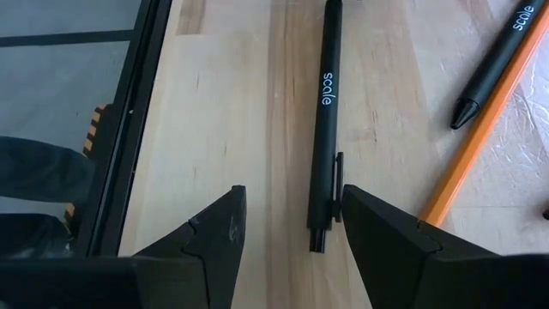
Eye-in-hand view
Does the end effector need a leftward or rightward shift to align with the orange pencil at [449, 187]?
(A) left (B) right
B
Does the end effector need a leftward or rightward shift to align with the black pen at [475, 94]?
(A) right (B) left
A
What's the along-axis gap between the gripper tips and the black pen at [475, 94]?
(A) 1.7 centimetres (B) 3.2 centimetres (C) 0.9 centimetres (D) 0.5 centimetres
B
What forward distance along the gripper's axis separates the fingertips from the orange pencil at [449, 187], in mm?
7 millimetres
